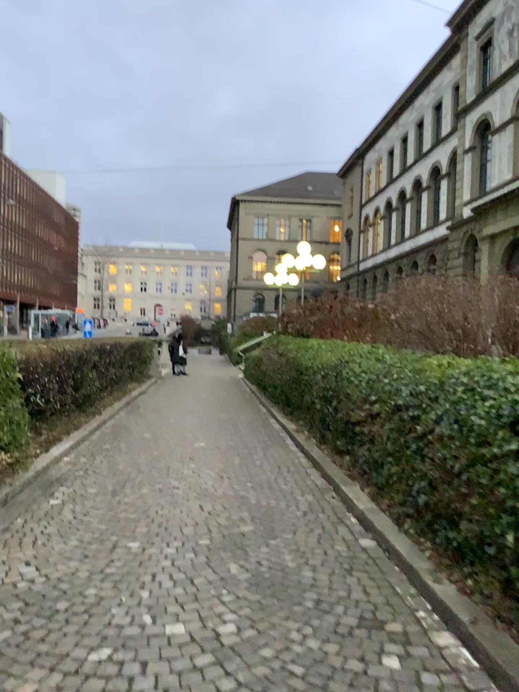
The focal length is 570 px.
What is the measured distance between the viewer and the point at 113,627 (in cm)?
281

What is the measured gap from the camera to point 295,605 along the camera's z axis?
306 centimetres

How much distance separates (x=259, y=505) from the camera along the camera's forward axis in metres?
4.80

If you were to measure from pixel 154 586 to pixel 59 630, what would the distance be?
60 cm

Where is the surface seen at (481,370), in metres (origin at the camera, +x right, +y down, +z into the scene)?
(1.64, 0.23, 4.21)

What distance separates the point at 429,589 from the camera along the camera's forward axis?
10.4ft

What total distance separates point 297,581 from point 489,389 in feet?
5.69

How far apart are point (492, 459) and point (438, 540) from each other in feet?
2.24

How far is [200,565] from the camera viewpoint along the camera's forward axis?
356cm

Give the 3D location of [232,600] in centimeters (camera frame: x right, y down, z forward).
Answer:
(-14, 142, 310)

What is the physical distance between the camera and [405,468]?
14.3ft

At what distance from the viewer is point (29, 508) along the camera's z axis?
186 inches

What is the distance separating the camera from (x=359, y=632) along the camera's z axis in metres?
2.80

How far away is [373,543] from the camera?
13.1 ft

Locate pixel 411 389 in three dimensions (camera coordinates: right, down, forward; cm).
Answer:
(124, 41, 464)
